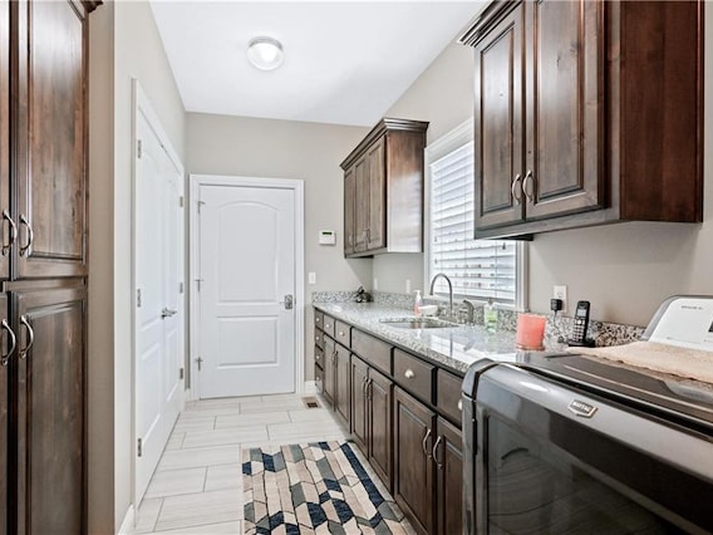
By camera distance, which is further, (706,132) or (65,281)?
(65,281)

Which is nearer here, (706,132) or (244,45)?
(706,132)

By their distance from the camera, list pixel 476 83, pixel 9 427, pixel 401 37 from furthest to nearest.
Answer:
pixel 401 37 → pixel 476 83 → pixel 9 427

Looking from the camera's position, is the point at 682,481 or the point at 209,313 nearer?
the point at 682,481

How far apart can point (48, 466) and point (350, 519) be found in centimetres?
133

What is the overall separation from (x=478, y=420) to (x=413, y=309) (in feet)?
7.14

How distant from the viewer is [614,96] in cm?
118

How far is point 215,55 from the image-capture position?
2.85 m

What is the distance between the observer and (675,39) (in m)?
1.22

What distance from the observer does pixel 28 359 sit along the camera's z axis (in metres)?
1.21

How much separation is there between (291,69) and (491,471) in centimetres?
297

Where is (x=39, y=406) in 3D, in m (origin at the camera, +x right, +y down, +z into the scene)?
(-1.01, 0.44, 1.27)

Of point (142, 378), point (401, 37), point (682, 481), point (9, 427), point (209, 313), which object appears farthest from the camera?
point (209, 313)

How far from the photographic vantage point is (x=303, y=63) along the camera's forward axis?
295 centimetres

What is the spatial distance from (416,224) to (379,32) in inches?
51.3

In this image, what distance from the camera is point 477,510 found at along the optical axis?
1024mm

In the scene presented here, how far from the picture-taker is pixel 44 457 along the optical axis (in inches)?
51.2

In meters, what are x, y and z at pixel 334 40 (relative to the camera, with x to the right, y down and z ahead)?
(-0.15, -1.49, 2.67)

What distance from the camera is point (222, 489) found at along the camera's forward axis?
2280mm

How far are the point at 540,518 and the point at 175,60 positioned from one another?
3359mm

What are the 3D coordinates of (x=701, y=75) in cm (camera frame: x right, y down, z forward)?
(102, -57, 122)

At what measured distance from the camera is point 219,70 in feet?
10.1

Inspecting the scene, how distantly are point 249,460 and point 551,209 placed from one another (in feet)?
7.63
